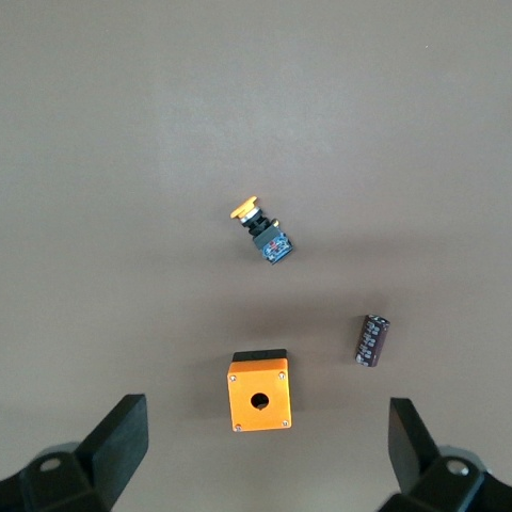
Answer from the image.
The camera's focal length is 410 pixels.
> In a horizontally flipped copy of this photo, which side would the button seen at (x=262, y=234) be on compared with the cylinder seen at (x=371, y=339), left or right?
right
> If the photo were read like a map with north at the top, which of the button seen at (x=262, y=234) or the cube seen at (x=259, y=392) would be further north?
the button
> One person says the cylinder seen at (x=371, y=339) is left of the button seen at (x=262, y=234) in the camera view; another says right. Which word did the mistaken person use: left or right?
left
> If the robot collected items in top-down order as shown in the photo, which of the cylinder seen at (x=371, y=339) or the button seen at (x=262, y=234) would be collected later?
the cylinder
